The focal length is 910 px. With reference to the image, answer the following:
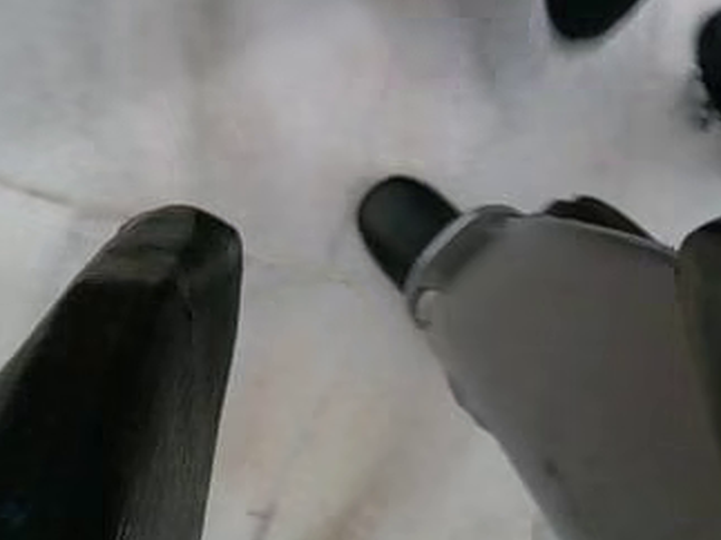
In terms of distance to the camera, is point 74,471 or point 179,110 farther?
point 179,110

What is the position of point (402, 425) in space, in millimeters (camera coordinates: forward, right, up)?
(663, 31, -111)

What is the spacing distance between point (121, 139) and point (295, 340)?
0.619ft

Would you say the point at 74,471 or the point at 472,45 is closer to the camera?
the point at 74,471

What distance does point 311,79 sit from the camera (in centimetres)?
64.5

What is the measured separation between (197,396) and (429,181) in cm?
57.8

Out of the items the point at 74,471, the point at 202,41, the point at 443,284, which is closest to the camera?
the point at 74,471

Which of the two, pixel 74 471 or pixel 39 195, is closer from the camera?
pixel 74 471

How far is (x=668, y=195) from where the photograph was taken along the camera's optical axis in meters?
0.653

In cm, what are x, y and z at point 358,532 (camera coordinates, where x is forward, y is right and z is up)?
(66.8, -0.1, -18.7)

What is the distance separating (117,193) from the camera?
649mm

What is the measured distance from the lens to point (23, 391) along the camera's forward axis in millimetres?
66

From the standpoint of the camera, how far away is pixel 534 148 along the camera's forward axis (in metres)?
0.653

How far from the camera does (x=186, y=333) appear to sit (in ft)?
0.254

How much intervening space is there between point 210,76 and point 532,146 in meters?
0.236

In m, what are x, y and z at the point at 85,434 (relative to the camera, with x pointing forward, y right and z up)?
(0.062, -0.018, -0.011)

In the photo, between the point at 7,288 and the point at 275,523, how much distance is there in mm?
252

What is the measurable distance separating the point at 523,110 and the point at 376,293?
17.0 cm

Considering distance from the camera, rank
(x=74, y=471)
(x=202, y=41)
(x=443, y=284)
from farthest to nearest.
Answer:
(x=202, y=41) > (x=443, y=284) > (x=74, y=471)

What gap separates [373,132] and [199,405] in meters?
0.575

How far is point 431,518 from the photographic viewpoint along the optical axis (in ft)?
2.190

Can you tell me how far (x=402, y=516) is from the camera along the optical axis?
667mm

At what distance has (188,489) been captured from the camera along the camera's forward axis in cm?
8.2
